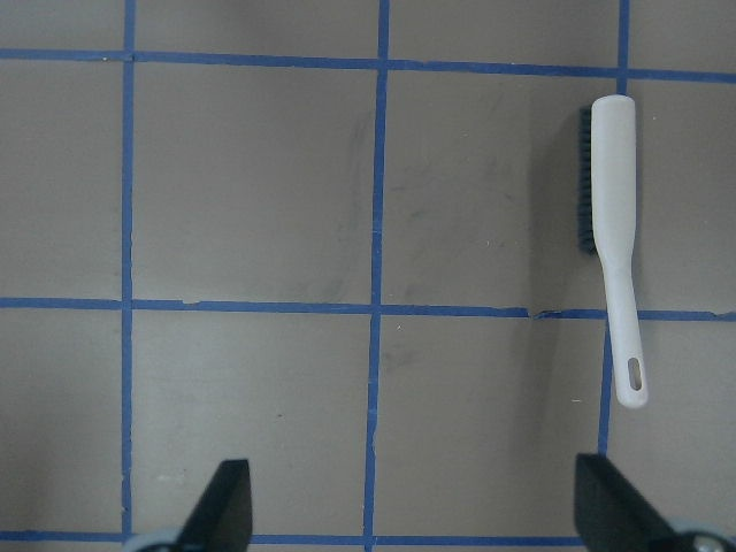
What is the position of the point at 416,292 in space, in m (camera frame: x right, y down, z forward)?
(0.042, 0.020, 0.535)

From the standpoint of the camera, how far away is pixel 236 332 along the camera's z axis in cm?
53.2

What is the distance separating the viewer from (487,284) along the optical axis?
0.536 meters

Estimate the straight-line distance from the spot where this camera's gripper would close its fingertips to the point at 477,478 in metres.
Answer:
0.429

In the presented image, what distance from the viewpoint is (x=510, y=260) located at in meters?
0.536

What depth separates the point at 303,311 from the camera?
0.532 meters

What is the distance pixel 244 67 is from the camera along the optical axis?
51.5 centimetres

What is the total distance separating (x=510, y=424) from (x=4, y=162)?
565 millimetres

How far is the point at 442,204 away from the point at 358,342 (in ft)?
0.531

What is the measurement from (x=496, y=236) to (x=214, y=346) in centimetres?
30.3

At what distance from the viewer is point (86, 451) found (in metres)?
0.535

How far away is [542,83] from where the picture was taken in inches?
20.64

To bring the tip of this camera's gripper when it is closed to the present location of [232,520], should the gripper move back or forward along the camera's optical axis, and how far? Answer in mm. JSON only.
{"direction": "back", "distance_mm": 33}

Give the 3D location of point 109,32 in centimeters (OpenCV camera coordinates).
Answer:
(-25.6, -23.1, 51.0)

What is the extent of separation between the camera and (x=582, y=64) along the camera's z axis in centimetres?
52.4

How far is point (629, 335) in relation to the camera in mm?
471

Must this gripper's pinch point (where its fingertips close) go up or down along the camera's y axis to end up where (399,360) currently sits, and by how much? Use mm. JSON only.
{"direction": "down", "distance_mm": 29}

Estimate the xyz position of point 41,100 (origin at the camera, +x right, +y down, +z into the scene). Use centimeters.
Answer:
(-32.2, -16.6, 51.1)

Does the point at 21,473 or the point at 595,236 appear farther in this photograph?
the point at 21,473

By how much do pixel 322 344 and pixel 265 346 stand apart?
0.058 m

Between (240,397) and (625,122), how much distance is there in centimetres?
45.3

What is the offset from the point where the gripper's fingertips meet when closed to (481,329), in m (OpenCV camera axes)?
(0.097, -0.002, 0.380)

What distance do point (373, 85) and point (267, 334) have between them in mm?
267
